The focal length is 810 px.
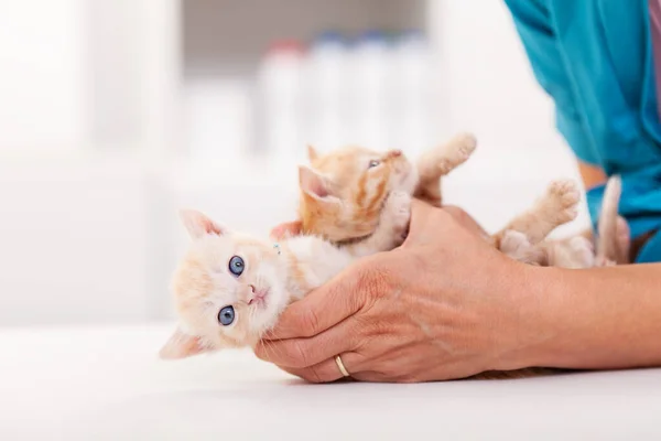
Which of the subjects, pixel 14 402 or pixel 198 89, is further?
pixel 198 89

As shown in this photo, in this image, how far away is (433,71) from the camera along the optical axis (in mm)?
2176

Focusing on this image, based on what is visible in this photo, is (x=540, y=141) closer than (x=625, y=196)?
No

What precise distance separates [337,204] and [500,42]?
1.37 meters

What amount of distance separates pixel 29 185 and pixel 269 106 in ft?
2.19

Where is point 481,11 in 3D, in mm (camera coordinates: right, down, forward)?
(392, -540, 2094)

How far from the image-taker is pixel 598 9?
104cm

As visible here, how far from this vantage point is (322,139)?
2.20 metres

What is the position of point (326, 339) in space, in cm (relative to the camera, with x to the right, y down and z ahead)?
(0, 12, 80)

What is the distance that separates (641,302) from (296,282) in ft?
1.18

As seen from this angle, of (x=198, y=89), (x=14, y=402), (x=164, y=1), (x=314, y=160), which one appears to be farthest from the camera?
(x=198, y=89)

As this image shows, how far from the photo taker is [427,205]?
905mm

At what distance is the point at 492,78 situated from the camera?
2105mm

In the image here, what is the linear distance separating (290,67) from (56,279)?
0.81m

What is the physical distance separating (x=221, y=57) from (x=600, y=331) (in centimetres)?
180

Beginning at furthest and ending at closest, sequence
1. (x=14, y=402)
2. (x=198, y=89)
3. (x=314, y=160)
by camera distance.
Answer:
(x=198, y=89) > (x=314, y=160) > (x=14, y=402)

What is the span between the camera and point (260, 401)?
75 centimetres

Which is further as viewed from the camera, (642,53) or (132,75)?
(132,75)

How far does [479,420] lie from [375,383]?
200 mm

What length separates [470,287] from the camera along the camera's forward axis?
823mm

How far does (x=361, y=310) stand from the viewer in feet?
2.64

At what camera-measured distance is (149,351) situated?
1.13m

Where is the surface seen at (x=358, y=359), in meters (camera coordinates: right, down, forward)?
(0.03, 0.14, 0.82)
